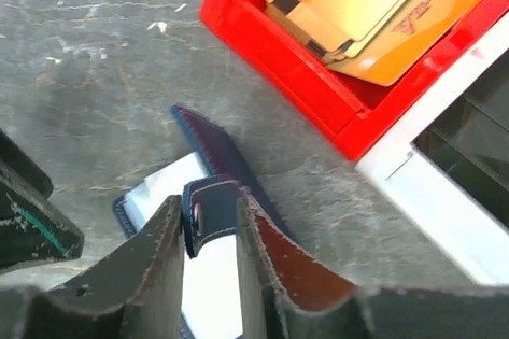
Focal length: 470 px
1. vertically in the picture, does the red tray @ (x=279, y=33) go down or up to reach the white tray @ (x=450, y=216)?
down
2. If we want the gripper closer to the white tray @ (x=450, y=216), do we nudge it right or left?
right
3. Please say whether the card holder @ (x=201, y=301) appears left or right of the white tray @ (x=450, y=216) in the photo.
left
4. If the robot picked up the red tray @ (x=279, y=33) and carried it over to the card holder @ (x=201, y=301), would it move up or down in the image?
down
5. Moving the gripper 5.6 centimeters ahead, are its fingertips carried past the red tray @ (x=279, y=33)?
No
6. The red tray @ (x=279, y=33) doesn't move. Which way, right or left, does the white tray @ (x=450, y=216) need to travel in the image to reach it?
left
